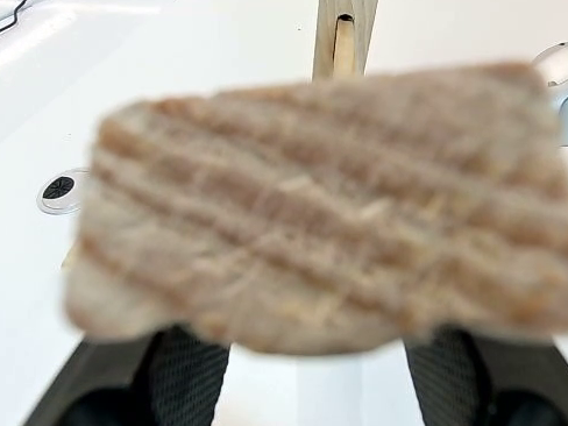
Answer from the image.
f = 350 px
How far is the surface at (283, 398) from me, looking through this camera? approximately 22.3 cm
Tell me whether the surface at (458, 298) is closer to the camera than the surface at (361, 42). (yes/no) yes
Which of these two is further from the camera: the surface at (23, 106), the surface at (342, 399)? the surface at (23, 106)
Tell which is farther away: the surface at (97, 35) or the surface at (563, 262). the surface at (97, 35)
